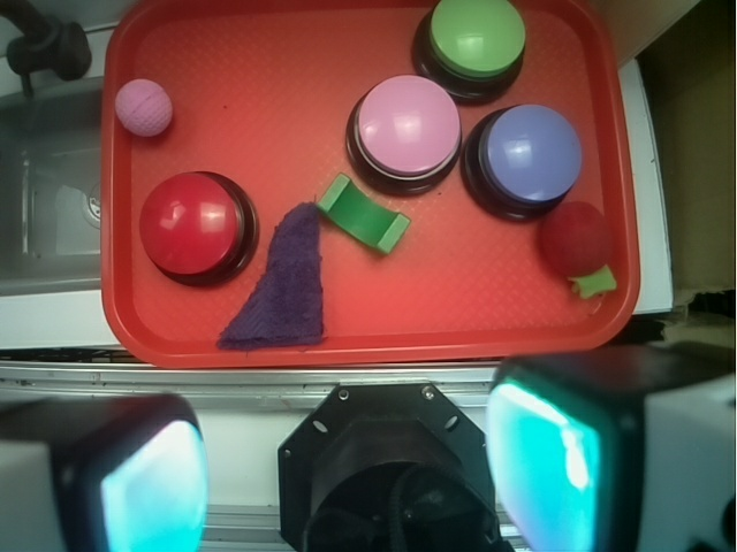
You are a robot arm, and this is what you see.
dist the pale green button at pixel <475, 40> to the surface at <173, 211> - 9.7 inches
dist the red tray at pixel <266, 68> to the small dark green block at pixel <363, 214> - 5.6 inches
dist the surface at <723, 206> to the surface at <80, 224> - 20.1 inches
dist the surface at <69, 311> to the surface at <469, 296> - 12.2 inches
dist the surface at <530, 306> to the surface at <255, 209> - 8.8 inches
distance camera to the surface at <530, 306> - 11.4 inches
